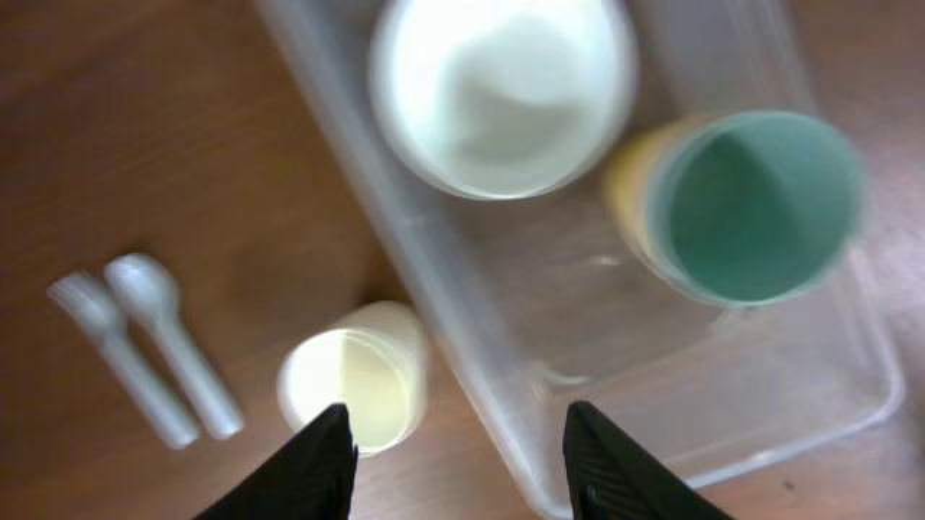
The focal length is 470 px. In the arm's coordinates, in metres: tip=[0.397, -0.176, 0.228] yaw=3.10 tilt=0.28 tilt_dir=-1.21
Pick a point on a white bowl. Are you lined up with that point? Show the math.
White bowl: at (502, 74)
Going straight down, the gripper lands at: (501, 244)
Gap right in the image ≈ 0.000 m
Gap up in the image ≈ 0.106 m
Image right, in the arm's axes = (cos(yaw), sin(yaw)) = (cos(3.10), sin(3.10)) = (-0.999, 0.042)
Image up, in the arm's axes = (-sin(yaw), cos(yaw)) = (-0.042, -0.999)
Move = gap right × image right + gap up × image up = 0.000 × (-0.999, 0.042) + 0.106 × (-0.042, -0.999) = (-0.004, -0.106) m
Target = tip + move = (0.397, -0.176) + (-0.004, -0.106) = (0.393, -0.282) m
Length of the move = √((-0.004)² + (-0.106)²) = 0.106 m
Lined up (within 0.02 m)? 0.106 ≥ 0.02, so no
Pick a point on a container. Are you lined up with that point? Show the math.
Container: at (733, 387)
Going straight down, the gripper lands at: (501, 244)
Gap right in the image ≈ 0.166 m
Gap up in the image ≈ -0.098 m
Image right, in the arm's axes = (cos(yaw), sin(yaw)) = (cos(3.10), sin(3.10)) = (-0.999, 0.042)
Image up, in the arm's axes = (-sin(yaw), cos(yaw)) = (-0.042, -0.999)
Move = gap right × image right + gap up × image up = 0.166 × (-0.999, 0.042) + (-0.098) × (-0.042, -0.999) = (-0.162, 0.105) m
Target = tip + move = (0.397, -0.176) + (-0.162, 0.105) = (0.235, -0.071) m
Length of the move = √((-0.162)² + 0.105²) = 0.193 m
Lined up (within 0.02 m)? 0.193 ≥ 0.02, so no
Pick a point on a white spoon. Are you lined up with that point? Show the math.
White spoon: at (142, 283)
Going straight down, the gripper lands at: (501, 244)
Gap right in the image ≈ -0.270 m
Gap up in the image ≈ -0.036 m
Image right, in the arm's axes = (cos(yaw), sin(yaw)) = (cos(3.10), sin(3.10)) = (-0.999, 0.042)
Image up, in the arm's axes = (-sin(yaw), cos(yaw)) = (-0.042, -0.999)
Move = gap right × image right + gap up × image up = -0.270 × (-0.999, 0.042) + (-0.036) × (-0.042, -0.999) = (0.271, 0.025) m
Target = tip + move = (0.397, -0.176) + (0.271, 0.025) = (0.668, -0.151) m
Length of the move = √(0.271² + 0.025²) = 0.272 m
Lined up (within 0.02 m)? 0.272 ≥ 0.02, so no
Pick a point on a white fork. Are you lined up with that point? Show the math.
White fork: at (78, 293)
Going straight down, the gripper lands at: (501, 244)
Gap right in the image ≈ -0.330 m
Gap up in the image ≈ -0.048 m
Image right, in the arm's axes = (cos(yaw), sin(yaw)) = (cos(3.10), sin(3.10)) = (-0.999, 0.042)
Image up, in the arm's axes = (-sin(yaw), cos(yaw)) = (-0.042, -0.999)
Move = gap right × image right + gap up × image up = -0.330 × (-0.999, 0.042) + (-0.048) × (-0.042, -0.999) = (0.332, 0.034) m
Target = tip + move = (0.397, -0.176) + (0.332, 0.034) = (0.729, -0.142) m
Length of the move = √(0.332² + 0.034²) = 0.334 m
Lined up (within 0.02 m)? 0.334 ≥ 0.02, so no
